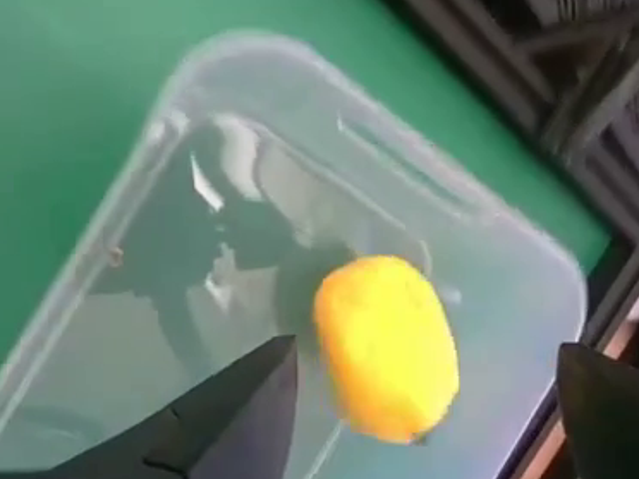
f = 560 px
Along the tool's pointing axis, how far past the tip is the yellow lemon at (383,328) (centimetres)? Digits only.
6.6
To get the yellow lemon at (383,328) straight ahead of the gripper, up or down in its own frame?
down
